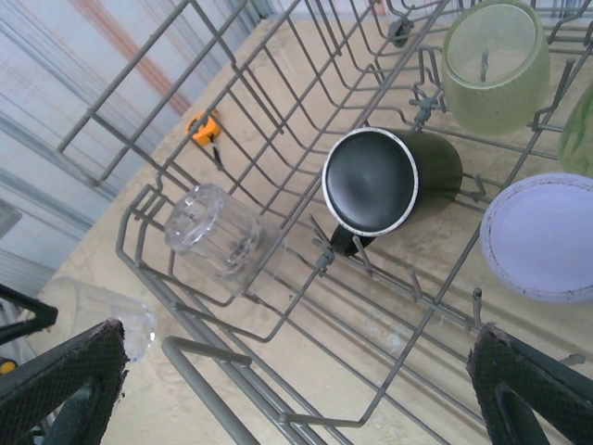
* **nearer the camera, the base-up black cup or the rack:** base-up black cup
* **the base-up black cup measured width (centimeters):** 7.5
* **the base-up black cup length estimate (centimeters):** 11.4
